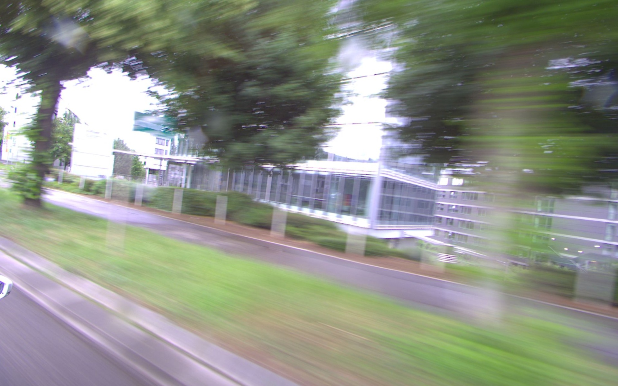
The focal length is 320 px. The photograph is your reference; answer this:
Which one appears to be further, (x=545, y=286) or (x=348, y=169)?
(x=348, y=169)

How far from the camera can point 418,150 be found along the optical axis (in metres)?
9.02

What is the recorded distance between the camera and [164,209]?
1311cm

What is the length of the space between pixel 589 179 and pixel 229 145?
35.7ft

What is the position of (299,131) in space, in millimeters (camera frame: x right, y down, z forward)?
(-419, -2595, 12105)

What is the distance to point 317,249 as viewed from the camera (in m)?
8.94

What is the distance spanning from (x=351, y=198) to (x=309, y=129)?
1693cm

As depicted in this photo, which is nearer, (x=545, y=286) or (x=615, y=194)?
(x=545, y=286)

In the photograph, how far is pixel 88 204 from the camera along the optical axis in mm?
12546

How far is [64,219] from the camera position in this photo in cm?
750

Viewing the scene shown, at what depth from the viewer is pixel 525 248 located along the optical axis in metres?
2.45

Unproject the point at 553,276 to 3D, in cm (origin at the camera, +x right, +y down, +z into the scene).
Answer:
(498, 149, 651)

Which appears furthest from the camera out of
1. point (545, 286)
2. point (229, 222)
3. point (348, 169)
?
point (348, 169)

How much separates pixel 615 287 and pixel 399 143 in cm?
562

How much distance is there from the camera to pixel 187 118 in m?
12.9

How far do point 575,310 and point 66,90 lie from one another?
1136cm

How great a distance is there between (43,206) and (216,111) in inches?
204

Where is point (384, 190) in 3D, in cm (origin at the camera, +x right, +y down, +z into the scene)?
(569, -80, 2446)

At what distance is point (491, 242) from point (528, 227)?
31 cm

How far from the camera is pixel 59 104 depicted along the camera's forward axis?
8263 millimetres

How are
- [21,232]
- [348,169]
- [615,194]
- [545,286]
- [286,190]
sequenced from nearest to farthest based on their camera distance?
[21,232] < [545,286] < [615,194] < [348,169] < [286,190]

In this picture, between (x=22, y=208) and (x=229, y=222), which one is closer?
(x=22, y=208)

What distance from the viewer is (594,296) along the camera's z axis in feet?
19.5
